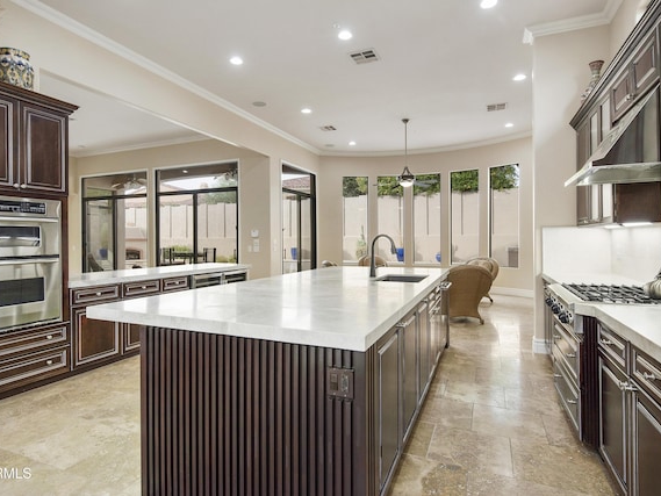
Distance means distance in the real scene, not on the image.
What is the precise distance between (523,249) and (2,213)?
8.61 metres

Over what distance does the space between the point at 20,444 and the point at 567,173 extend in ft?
16.6

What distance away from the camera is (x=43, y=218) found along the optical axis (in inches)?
125

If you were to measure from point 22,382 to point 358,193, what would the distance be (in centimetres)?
779

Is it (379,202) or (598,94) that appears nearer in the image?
(598,94)

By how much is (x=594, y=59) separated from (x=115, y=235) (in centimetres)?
877

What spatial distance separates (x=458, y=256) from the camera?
9.15 meters

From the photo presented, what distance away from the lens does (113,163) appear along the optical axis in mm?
8123

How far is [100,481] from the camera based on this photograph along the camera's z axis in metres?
1.98

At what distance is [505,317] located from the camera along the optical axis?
20.3 ft

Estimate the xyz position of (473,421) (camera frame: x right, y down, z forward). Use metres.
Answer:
(1.00, 1.21, 2.72)

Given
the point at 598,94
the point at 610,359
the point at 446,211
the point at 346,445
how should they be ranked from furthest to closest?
1. the point at 446,211
2. the point at 598,94
3. the point at 610,359
4. the point at 346,445

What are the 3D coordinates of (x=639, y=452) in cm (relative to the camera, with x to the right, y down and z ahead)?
(122, 81, 155)

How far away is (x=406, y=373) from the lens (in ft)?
7.16

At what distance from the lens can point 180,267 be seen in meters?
5.28

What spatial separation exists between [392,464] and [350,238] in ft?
26.3

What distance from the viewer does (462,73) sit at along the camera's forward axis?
4962mm

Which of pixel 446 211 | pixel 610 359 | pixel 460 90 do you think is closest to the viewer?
pixel 610 359

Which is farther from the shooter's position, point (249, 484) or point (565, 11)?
point (565, 11)

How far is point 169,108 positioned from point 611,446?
5282 millimetres

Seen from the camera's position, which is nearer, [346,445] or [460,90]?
[346,445]

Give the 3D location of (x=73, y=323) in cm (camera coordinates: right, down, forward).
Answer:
(-237, 70, 348)

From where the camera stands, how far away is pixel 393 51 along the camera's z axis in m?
4.35
